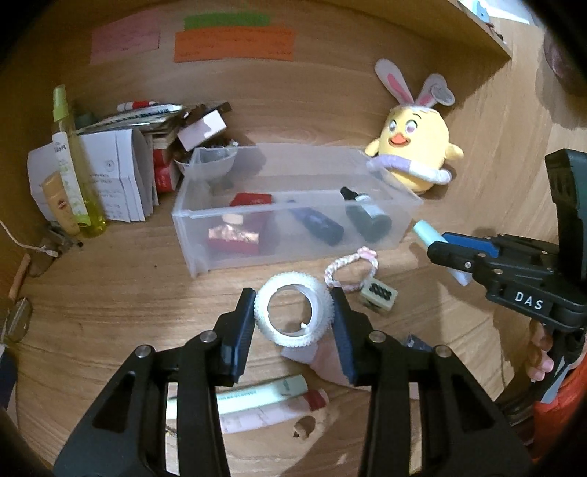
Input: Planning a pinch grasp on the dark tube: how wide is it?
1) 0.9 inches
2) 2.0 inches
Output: 1)
